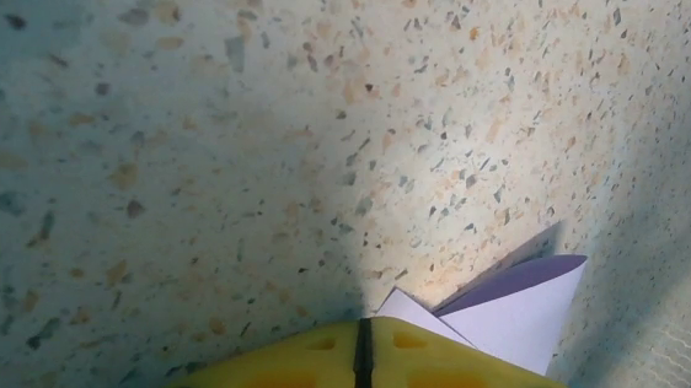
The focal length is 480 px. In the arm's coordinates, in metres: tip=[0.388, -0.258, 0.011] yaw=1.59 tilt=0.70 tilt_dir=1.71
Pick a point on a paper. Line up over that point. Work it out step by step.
Paper: at (509, 317)
Going straight down, the gripper lands at: (357, 336)
Offset right in the image ~ 0.048 m
Offset up in the image ~ -0.019 m (as if seen from straight overhead; perspective puts the point's pixel above the landing spot)
Image right, in the arm's axes = (cos(yaw), sin(yaw)) = (cos(1.59), sin(1.59)) = (-0.019, 1.000)
Image up, in the arm's axes = (-sin(yaw), cos(yaw)) = (-1.000, -0.019)
Move = offset right * image right + offset up * image up = 0.048 * (-0.019, 1.000) + (-0.019) * (-1.000, -0.019) = (0.018, 0.048) m
New position = tip + move = (0.388, -0.258) + (0.018, 0.048) = (0.406, -0.210) m
Length of the move = sqrt(0.018**2 + 0.048**2) = 0.051 m
Lined up before moving (within 0.02 m)? 0.051 >= 0.02, so no
